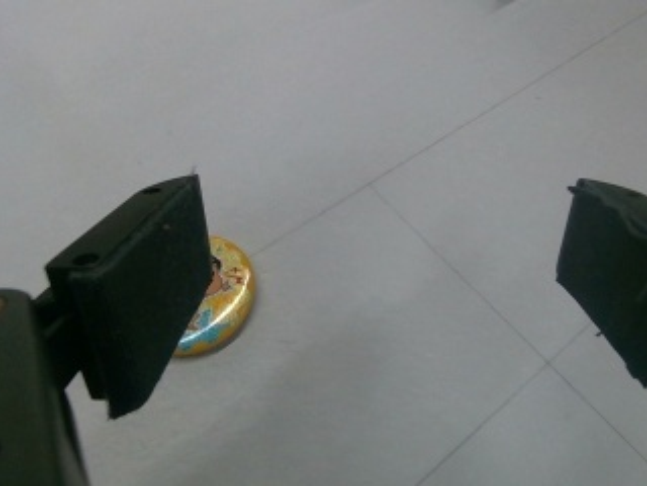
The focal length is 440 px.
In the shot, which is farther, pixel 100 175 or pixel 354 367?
pixel 100 175

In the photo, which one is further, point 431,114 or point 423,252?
point 431,114

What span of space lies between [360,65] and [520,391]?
165mm

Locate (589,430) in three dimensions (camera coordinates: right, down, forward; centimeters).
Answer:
(7.9, 5.6, 12.4)

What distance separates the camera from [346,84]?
0.692 ft

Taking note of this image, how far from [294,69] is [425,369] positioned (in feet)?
0.517

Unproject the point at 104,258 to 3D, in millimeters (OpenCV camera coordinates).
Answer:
(-33, 2, 70)

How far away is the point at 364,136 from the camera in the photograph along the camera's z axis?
192 mm

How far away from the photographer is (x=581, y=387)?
0.428ft

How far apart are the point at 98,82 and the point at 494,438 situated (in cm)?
23.4

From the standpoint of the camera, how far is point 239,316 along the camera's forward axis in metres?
0.147

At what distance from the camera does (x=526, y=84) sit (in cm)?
20.1

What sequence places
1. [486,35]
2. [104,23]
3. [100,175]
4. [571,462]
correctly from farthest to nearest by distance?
[104,23], [486,35], [100,175], [571,462]

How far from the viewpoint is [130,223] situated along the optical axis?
79 millimetres

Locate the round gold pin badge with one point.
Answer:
[215, 296]

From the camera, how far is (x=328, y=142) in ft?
0.629

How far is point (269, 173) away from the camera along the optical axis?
185 millimetres

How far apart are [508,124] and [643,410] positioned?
0.402 feet

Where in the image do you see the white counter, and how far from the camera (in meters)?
[413, 122], 0.194 meters
